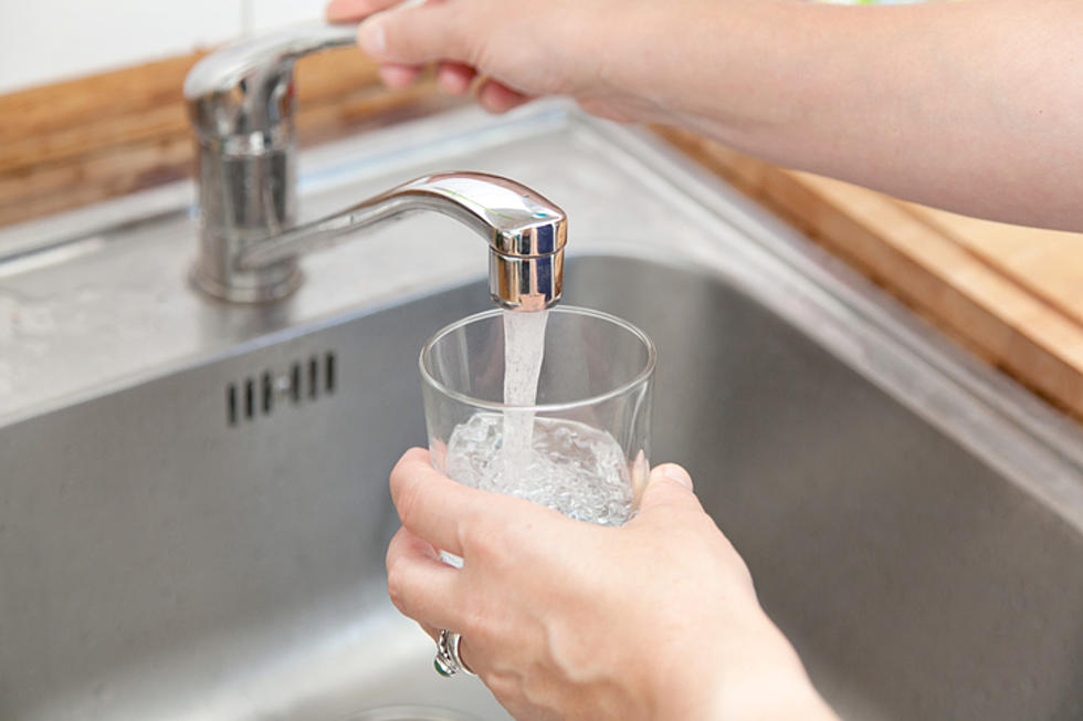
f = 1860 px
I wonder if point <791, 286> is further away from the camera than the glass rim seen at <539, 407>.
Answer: yes
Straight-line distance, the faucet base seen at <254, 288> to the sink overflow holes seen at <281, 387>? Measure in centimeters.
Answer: about 4.5 centimeters
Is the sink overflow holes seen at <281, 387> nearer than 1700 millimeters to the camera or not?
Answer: yes
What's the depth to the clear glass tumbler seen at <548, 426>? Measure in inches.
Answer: about 24.0 inches
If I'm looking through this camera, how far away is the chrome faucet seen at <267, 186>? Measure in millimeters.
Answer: about 786 millimeters
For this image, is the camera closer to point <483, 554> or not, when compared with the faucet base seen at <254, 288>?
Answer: yes
